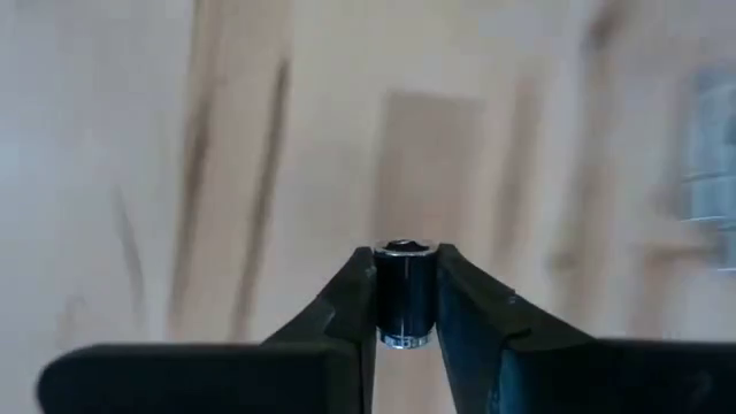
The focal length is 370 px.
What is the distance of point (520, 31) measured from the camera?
0.169m

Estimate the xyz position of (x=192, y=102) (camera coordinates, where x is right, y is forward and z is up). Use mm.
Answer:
(-77, 164, 46)

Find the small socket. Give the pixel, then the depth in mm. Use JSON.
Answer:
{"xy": [404, 292], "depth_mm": 95}

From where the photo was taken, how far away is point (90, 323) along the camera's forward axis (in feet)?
0.558

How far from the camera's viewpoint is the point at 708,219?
0.180m

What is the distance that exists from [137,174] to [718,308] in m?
0.285

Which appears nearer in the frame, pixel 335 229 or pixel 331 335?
pixel 331 335

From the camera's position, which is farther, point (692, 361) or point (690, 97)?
point (690, 97)

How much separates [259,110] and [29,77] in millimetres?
99

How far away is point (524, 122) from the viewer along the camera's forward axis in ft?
0.566

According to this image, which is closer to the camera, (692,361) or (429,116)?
(692,361)

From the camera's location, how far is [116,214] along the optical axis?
0.167 meters

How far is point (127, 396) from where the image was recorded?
0.036m

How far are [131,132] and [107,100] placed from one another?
17mm

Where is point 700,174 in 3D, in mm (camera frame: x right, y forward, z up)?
(161, 178, 16)

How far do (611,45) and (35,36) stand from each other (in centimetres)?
25.5

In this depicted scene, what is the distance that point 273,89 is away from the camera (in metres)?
0.166

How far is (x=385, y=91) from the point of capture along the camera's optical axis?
16.8 cm
